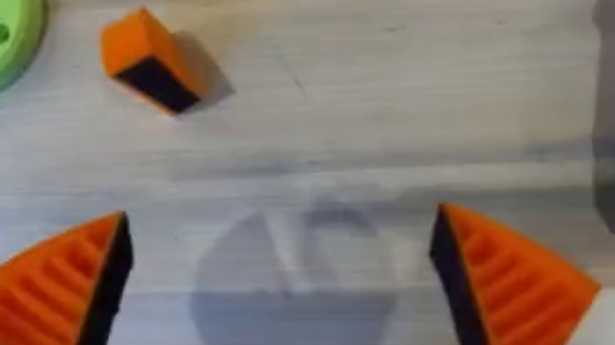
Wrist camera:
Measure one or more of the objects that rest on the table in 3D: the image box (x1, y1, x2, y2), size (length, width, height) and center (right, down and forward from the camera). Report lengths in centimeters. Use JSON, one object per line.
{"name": "orange block", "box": [101, 9, 204, 114], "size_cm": [2.6, 2.4, 8.9], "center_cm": [-6.3, -4.4, 28.3]}

